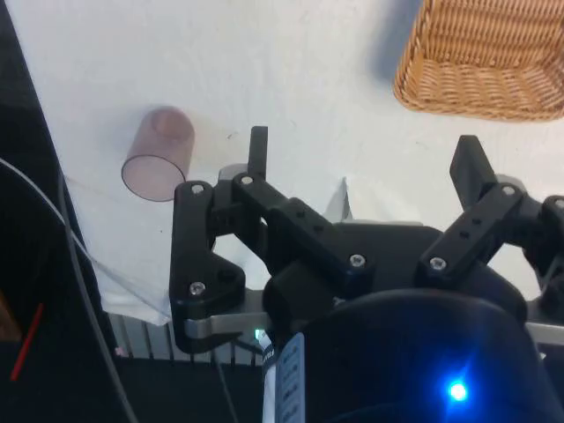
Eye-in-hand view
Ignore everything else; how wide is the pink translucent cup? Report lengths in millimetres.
63 mm
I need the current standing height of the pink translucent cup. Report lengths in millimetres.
103 mm
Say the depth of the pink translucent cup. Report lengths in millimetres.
559 mm
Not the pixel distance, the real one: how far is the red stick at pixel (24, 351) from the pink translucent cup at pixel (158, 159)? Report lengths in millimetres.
754 mm
